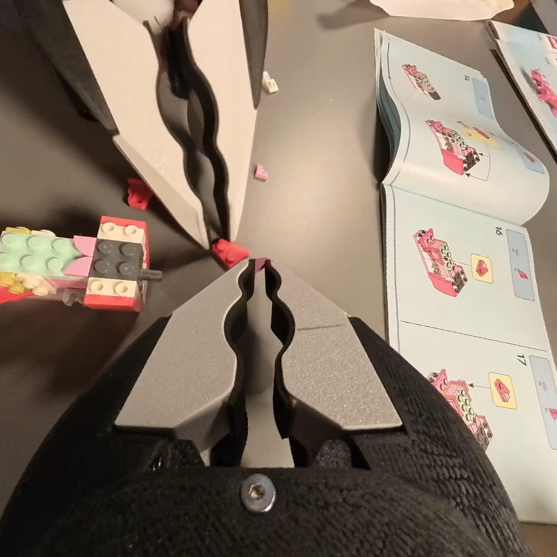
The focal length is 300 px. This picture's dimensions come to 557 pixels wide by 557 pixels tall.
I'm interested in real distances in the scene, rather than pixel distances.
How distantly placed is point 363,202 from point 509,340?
0.430ft

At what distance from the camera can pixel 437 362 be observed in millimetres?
178

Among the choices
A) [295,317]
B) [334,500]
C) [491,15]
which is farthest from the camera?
[491,15]

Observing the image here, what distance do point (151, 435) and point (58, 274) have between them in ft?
0.25

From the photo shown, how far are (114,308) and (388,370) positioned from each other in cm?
12.0

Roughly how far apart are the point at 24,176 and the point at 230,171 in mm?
107

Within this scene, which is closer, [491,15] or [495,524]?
[495,524]

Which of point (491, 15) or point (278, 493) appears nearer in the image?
point (278, 493)

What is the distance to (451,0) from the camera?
346 millimetres

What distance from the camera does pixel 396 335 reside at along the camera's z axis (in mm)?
177

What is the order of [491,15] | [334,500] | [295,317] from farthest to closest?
[491,15] > [295,317] > [334,500]

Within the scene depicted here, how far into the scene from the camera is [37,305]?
0.12 m

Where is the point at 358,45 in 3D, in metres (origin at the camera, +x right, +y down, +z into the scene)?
(0.072, -0.211, 0.281)

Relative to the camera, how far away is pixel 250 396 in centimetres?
13.9

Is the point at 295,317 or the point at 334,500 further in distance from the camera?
the point at 295,317

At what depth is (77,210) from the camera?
0.480ft

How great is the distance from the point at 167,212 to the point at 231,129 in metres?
0.06

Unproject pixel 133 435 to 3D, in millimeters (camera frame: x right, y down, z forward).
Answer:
(-31, 34, 61)

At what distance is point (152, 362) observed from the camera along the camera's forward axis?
0.255 feet

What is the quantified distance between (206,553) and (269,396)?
0.10 m

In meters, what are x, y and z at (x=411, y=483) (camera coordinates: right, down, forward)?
(0.024, 0.038, 0.055)

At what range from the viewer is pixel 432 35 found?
1.083 feet

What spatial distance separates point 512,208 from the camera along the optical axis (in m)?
0.24
